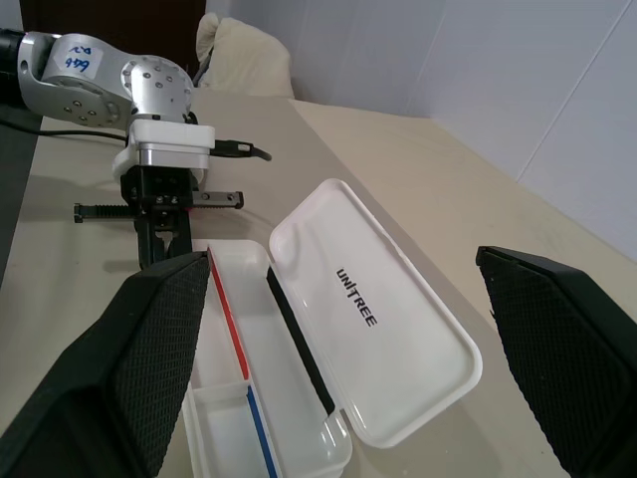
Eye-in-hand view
[request] Are the camera and the surface at (134, 137) separated by more than 600 millimeters? (yes/no)
[reply] no
[request] Depth of the surface at (173, 69) minus depth of the surface at (361, 243)? Answer in mm.
[reply] about 44 millimeters
[request] What's the z-distance of the surface at (211, 378) from the camera? Answer in mm.
[reply] about 257 millimeters
[request] How much distance separates the camera from the surface at (144, 449)? Answer in mm.
[reply] about 64 millimeters
[request] How far into the scene is the surface at (79, 82), counting from the camera? Answer in mm.
[reply] about 281 millimeters
[request] Tell me the distance from the camera to the surface at (105, 319). Answer in mm.
[reply] about 65 millimeters
[request] From the surface at (79, 82), how far is the surface at (211, 378)? Answer in mm.
[reply] about 232 millimeters
